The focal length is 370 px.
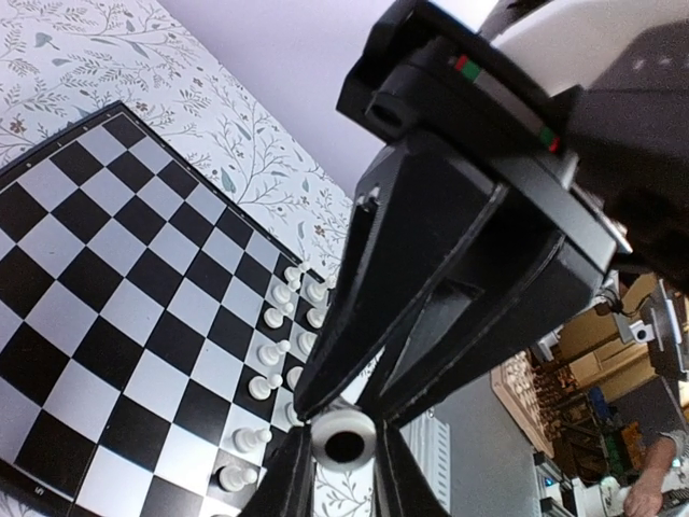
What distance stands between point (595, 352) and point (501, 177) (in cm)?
578.8

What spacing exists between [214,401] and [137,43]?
411 millimetres

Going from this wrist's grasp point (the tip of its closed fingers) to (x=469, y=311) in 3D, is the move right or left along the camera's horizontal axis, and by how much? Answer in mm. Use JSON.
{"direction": "right", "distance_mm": 30}

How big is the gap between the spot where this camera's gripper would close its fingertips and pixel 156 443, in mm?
125

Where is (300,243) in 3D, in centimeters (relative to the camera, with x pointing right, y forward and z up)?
(-4.4, 40.1, 1.0)

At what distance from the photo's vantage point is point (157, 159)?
10.54 inches

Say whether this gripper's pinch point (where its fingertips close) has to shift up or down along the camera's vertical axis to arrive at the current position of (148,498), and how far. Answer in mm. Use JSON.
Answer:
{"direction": "down", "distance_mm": 69}

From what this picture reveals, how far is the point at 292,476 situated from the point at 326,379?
2.7cm

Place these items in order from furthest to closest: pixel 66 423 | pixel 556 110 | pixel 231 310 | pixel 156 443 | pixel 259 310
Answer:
pixel 259 310
pixel 231 310
pixel 156 443
pixel 66 423
pixel 556 110

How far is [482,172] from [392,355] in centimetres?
5.3

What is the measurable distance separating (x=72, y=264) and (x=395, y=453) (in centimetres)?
19.5

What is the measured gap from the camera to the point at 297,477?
0.228ft

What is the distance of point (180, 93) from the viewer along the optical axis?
0.367 m

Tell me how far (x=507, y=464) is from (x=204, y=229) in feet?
1.912

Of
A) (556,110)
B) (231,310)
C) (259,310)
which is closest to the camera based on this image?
(556,110)

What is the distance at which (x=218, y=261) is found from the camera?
26.7 cm

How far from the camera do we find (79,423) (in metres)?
0.132

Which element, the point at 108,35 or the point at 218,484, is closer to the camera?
the point at 218,484

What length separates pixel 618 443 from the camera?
211.8cm

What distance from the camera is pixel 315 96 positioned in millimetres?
532

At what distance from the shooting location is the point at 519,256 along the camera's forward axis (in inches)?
3.06

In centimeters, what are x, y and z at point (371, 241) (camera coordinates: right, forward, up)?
(0.7, 7.9, 0.3)

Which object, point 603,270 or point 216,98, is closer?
point 603,270

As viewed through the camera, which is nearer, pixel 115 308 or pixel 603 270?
pixel 603 270

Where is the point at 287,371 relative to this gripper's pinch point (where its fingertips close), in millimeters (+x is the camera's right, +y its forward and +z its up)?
(-40, 167, -35)

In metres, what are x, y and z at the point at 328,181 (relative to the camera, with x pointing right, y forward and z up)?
(-0.019, 0.547, 0.109)

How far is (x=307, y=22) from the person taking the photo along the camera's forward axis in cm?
47.9
